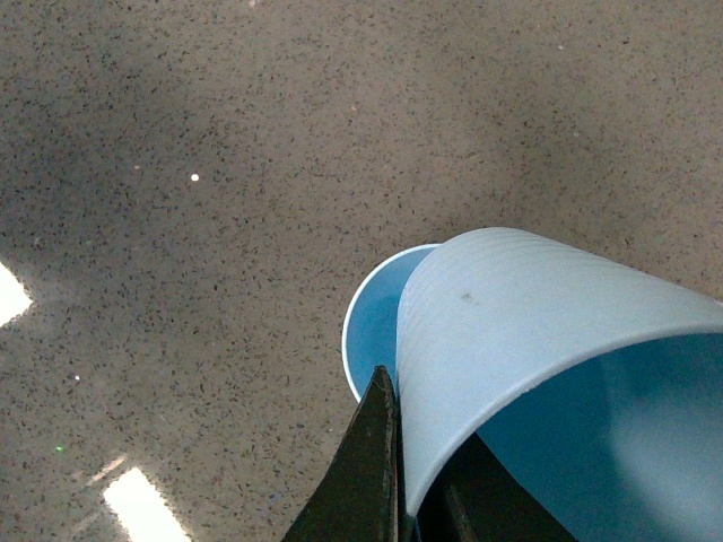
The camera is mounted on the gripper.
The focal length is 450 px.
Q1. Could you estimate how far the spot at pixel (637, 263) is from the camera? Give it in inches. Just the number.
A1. 10.3

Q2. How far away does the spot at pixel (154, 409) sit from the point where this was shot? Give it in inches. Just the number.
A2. 9.0

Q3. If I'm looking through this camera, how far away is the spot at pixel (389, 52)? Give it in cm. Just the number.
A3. 27.7

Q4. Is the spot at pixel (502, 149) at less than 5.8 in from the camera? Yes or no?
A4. No

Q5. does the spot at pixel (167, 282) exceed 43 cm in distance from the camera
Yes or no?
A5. No

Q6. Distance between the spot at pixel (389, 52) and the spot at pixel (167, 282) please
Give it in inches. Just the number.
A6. 7.5

